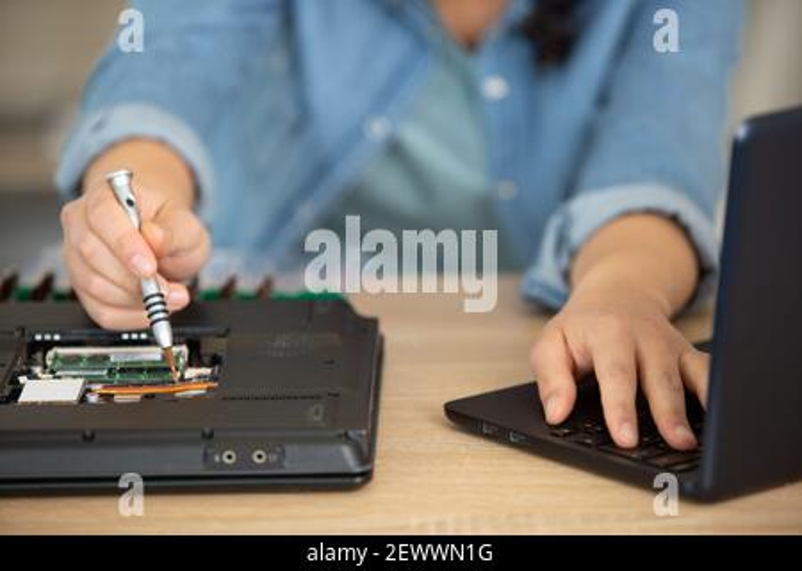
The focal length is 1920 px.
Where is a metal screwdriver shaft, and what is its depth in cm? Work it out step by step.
Position in the image: (148, 284)
Opposite edges: (118, 172), (175, 379)
Size in the image = √((175 - 118)² + (379 - 172)²) = 215 px
True size ≈ 12.5 cm
Distance = focal length · true size / size in the image = 1920 · 12.5 / 215 = 111.6 cm
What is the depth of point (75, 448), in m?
1.006
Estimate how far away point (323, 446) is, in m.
1.008
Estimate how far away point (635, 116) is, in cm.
148.1
